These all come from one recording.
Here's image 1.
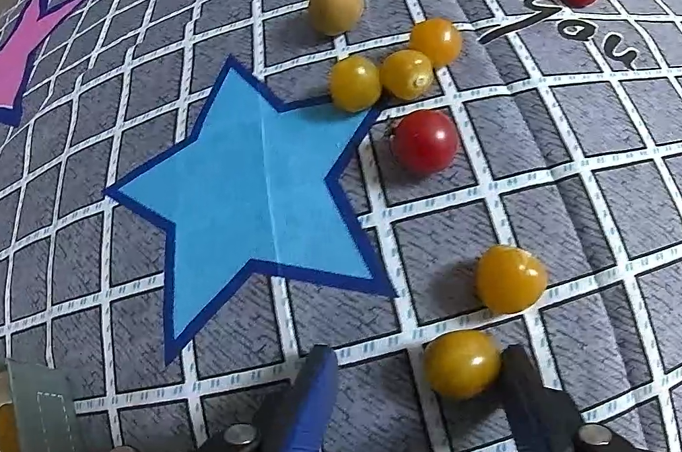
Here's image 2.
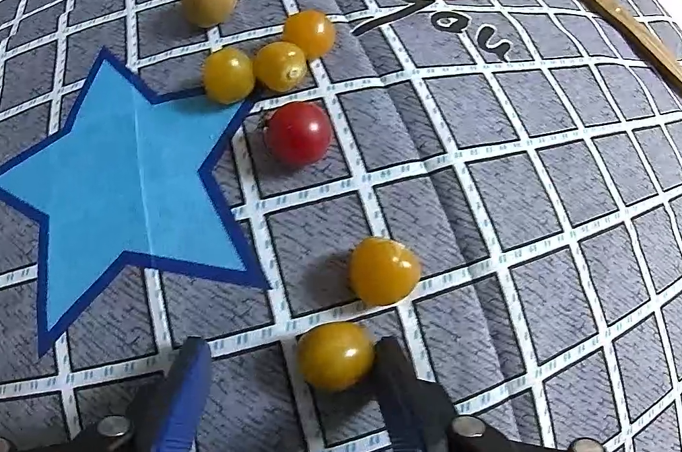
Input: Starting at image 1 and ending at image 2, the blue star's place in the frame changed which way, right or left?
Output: left
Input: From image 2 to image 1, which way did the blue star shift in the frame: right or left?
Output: right
